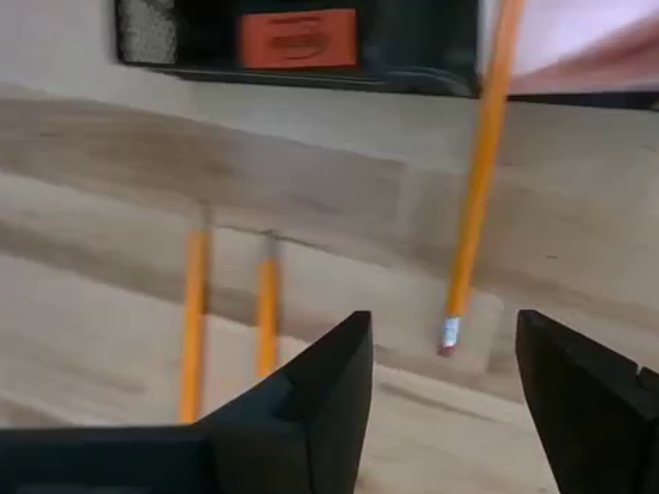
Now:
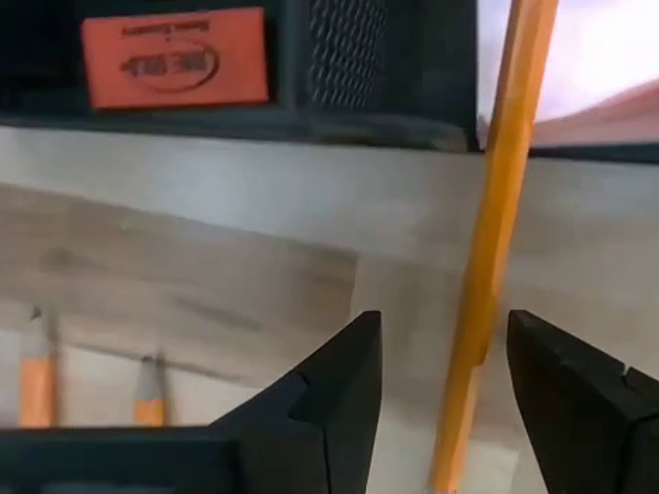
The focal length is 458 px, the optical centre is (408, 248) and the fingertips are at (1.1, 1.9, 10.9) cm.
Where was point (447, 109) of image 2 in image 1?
[461, 66]
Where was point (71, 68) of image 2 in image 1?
[227, 42]
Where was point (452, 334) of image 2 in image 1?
[461, 217]
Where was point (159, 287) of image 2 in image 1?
[278, 186]
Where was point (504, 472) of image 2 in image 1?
[496, 310]
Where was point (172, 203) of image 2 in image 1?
[289, 131]
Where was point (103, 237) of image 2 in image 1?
[243, 153]
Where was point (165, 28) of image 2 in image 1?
[295, 20]
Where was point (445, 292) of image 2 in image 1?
[457, 188]
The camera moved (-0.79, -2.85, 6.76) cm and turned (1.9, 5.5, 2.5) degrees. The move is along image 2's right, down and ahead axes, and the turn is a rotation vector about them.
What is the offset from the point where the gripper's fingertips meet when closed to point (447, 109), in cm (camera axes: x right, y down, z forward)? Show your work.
In image 1: (461, 66)
Lens distortion: small
Without the rotation = (461, 66) rotated by (-1.9, -5.5, -2.5) degrees = (409, 83)
Parallax in x = 409 - 447 = -38 px
Pixels from centre = 409 - 408 = 1 px
Depth = (focal length · move right - pixels from centre · move ahead) / parallax = (458 · (-0.79) - 1 · 6.76) / (-38) = (-361.82 - 6.76) / (-38) = -368.58 / (-38) = 9.7 cm
Right of the camera = (x - centre x) · depth / focal length = (447 - 408) · 9.7 / 458 = 0.8 cm
Down from the camera = (y - centre y) · depth / focal length = (109 - 248) · 9.7 / 458 = -2.9 cm
Offset = (right, down, depth) - fingertips = (0.8, -2.9, 9.7) - (1.1, 1.9, 10.9) = (-0.3, -4.8, -1.2) cm
Is that point where the fingertips would close? no
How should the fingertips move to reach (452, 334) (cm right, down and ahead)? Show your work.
In image 1: (461, 217)
Lens distortion: small
Without the rotation = (461, 217) rotated by (-1.9, -5.5, -2.5) degrees = (416, 231)
Parallax in y = 231 - 334 = -103 px
Pixels from centre = 231 - 248 = -17 px
Depth = (focal length · move down - pixels from centre · move ahead) / parallax = (458 · (-2.85) - (-17) · 6.76) / (-103) = (-1305.3 - (-114.92)) / (-103) = -1190.38 / (-103) = 11.6 cm
Right of the camera = (x - centre x) · depth / focal length = (452 - 408) · 11.6 / 458 = 1.1 cm
Down from the camera = (y - centre y) · depth / focal length = (334 - 248) · 11.6 / 458 = 2.2 cm
Offset = (right, down, depth) - fingertips = (1.1, 2.2, 11.6) - (1.1, 1.9, 10.9) = (0.0, 0.3, 0.7) cm
Is that point where the fingertips would close? maybe
